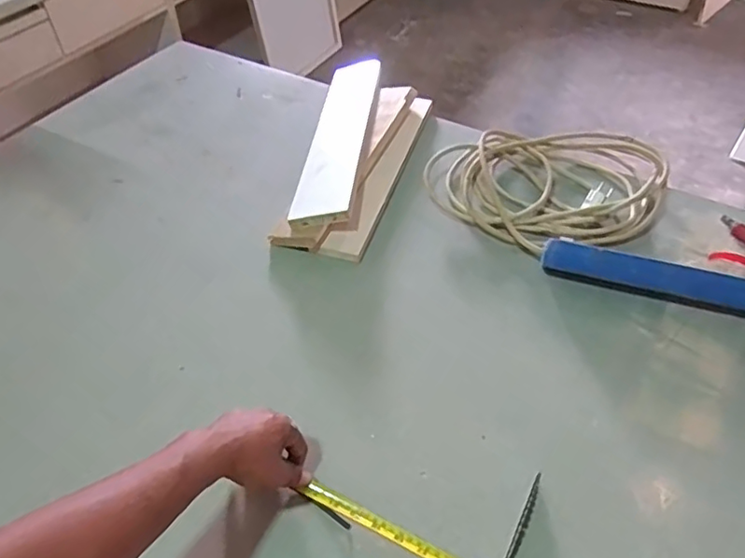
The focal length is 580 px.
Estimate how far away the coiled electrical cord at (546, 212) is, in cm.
95.6
